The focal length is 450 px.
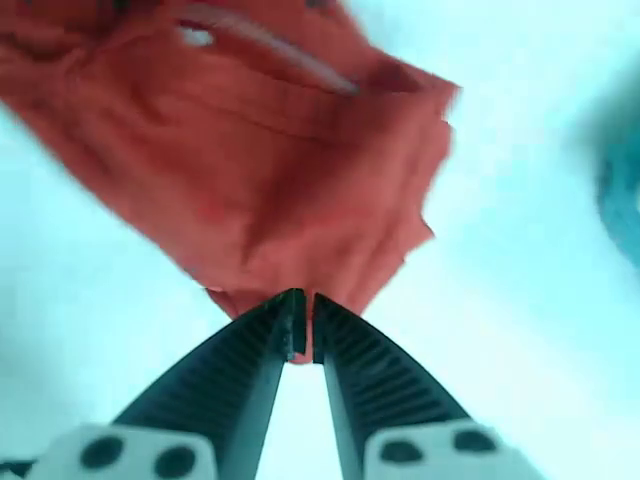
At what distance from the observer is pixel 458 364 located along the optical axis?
21.9 centimetres

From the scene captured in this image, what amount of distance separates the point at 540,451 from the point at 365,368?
196 mm

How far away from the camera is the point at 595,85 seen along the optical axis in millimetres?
191

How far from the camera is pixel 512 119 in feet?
0.626

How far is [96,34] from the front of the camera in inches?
6.20

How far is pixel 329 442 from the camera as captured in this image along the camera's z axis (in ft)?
0.722

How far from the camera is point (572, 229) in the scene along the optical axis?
0.208m

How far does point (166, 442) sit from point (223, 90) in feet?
0.395

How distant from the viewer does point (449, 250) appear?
20.3cm

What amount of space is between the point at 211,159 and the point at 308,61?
1.95 inches

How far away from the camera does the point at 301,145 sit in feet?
0.542

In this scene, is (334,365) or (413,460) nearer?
(413,460)

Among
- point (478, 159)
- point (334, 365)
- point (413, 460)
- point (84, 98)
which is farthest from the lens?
point (478, 159)

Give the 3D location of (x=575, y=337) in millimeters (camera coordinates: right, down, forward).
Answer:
(128, 51, 224)

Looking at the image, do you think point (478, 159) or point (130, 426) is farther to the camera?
point (478, 159)

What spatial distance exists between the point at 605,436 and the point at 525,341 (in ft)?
0.267

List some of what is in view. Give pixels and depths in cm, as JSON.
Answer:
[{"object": "red shirt", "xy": [251, 150], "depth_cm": 16.3}]

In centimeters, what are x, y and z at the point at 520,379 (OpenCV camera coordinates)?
(10.2, 7.2, 22.6)
